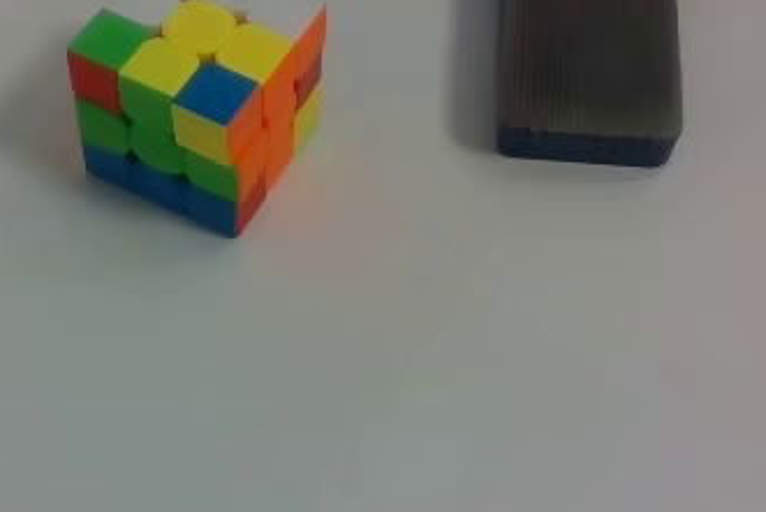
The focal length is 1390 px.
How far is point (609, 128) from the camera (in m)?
0.299
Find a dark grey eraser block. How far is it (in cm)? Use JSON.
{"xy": [588, 12], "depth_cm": 31.8}
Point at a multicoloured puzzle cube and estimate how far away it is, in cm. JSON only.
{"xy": [195, 114], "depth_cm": 26.9}
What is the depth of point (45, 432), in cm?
27.2
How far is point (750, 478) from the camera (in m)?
0.263
